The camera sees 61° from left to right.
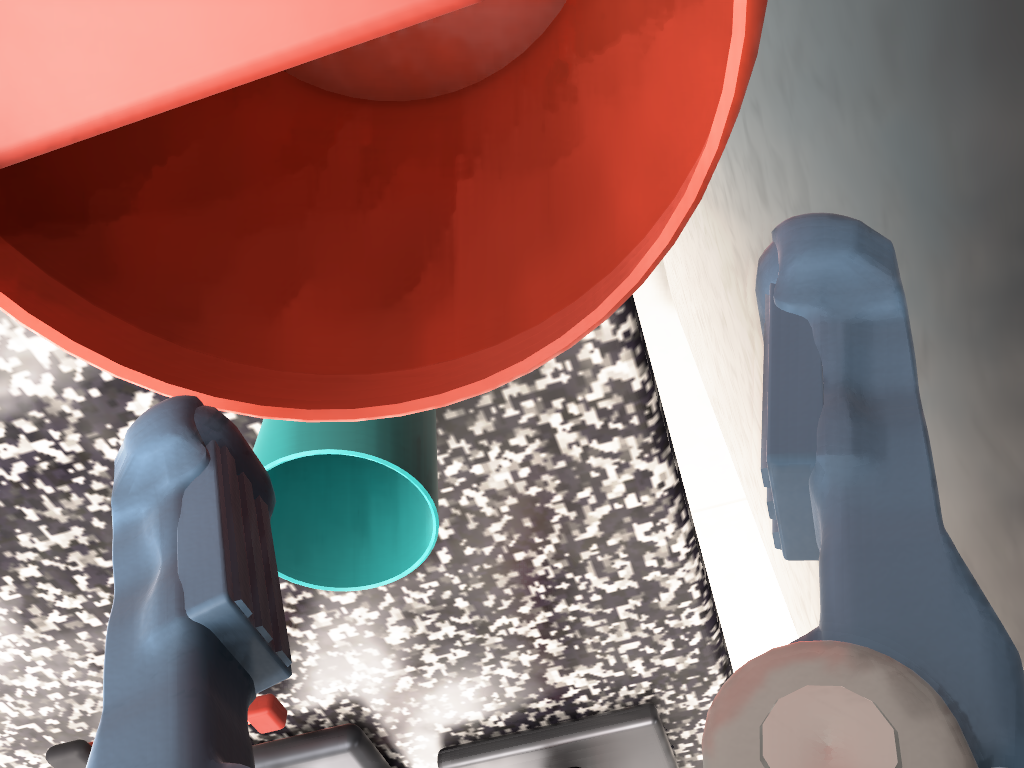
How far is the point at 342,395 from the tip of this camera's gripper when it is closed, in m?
0.045

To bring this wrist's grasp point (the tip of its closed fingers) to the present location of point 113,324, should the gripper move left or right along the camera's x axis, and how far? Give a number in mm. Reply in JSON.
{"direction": "left", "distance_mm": 69}

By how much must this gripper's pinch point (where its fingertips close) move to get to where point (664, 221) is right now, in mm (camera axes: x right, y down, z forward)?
(27, -24, 18)

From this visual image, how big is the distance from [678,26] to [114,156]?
0.123 m

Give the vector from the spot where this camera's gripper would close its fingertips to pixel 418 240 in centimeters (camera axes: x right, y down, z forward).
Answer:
(-2.1, -3.3, 9.1)

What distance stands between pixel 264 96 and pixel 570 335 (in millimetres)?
168

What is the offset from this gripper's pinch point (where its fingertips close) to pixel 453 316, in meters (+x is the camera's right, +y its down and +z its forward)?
(-0.010, -0.012, 0.060)

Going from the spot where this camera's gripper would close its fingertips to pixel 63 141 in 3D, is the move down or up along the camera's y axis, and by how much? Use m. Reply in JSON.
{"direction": "up", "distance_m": 0.035}

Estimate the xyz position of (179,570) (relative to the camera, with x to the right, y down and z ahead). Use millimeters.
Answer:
(-37, 21, 98)

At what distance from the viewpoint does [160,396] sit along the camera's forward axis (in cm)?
36.9

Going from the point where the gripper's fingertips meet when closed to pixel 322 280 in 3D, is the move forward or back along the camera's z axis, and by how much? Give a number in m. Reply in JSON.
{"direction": "forward", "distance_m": 0.075}

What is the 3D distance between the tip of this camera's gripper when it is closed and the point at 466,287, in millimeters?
70

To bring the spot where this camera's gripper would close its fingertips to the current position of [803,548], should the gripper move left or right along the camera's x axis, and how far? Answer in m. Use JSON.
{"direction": "right", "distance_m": 0.033}

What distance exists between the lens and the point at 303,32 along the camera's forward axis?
0.124 m

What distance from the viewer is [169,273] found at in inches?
7.04

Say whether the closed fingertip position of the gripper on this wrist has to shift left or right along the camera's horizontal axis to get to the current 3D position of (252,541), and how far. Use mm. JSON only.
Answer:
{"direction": "left", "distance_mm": 30}

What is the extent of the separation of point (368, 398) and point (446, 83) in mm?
172

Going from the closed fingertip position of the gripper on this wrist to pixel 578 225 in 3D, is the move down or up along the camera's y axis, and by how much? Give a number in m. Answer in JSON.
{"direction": "up", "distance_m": 0.031}

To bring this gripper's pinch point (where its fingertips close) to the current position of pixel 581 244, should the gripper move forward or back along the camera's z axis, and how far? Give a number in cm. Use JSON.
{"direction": "forward", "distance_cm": 5.3}

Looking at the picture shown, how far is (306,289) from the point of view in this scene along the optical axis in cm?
19.4
